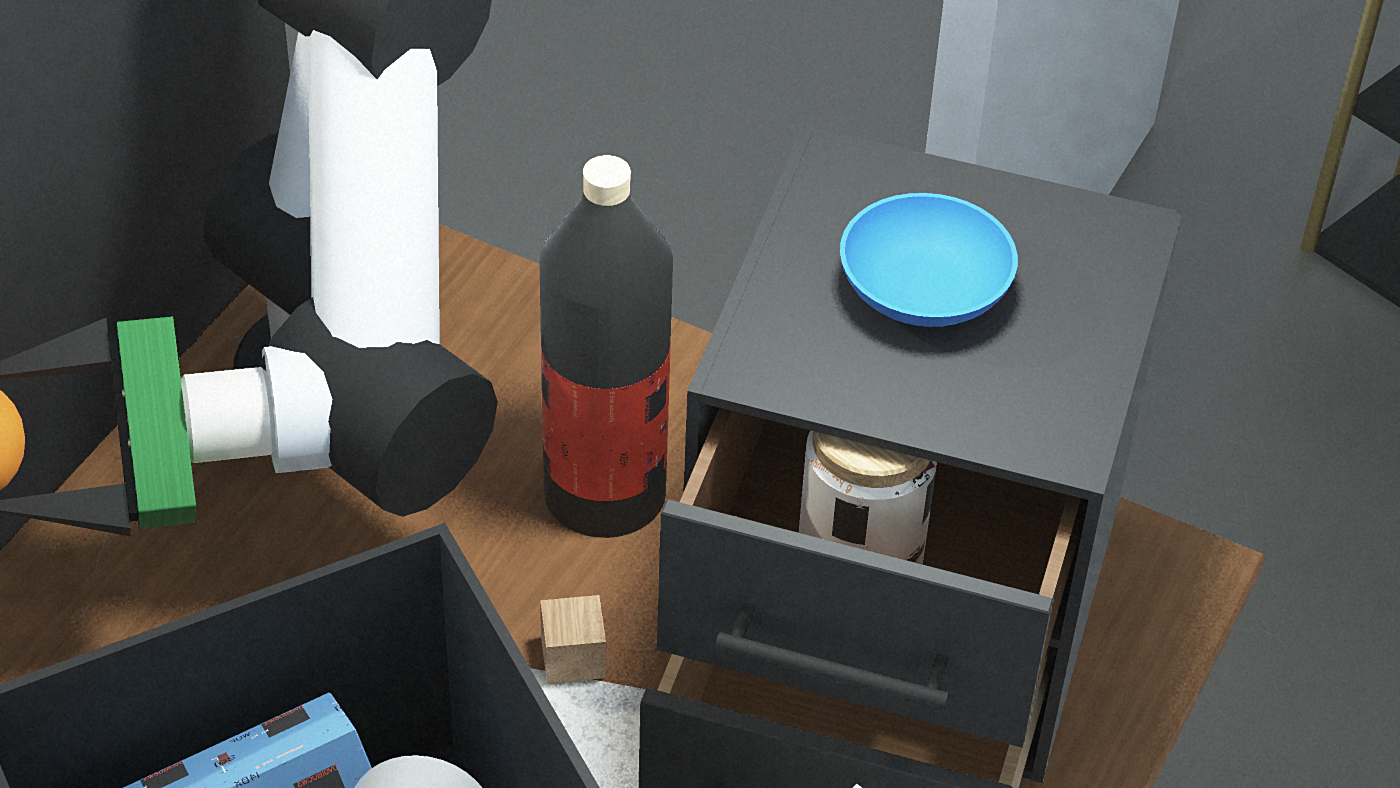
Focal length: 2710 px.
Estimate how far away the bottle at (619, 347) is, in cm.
180.7
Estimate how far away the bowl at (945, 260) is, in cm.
166.6
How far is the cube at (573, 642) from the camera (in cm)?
181.8
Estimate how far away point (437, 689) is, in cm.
174.1
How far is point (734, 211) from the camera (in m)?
3.097
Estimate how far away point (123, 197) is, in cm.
196.3
